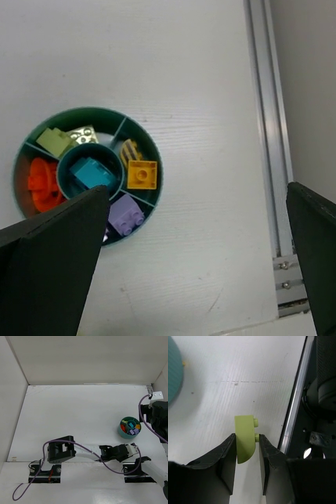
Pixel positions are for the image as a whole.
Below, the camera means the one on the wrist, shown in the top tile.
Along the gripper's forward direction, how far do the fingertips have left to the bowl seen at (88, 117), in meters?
0.174 m forward.

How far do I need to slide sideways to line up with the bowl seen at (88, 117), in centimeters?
That's 13.1 cm left.

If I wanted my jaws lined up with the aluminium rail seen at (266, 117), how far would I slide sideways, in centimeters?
Roughly 10.5 cm right for the aluminium rail seen at (266, 117).

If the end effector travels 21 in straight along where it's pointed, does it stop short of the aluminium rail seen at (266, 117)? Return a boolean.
false

